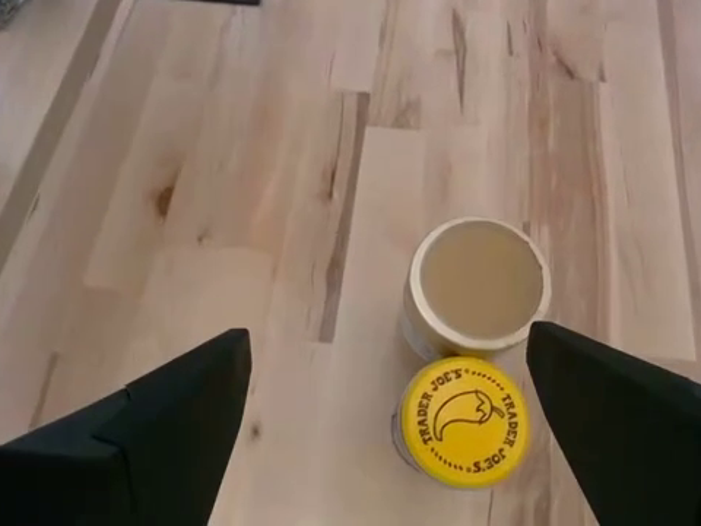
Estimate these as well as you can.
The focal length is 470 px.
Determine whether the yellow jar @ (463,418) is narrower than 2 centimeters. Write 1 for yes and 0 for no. 0
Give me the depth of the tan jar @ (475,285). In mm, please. 197 millimeters
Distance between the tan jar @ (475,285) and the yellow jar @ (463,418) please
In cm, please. 5.4 centimeters
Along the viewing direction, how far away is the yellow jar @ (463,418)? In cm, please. 17.8 centimeters
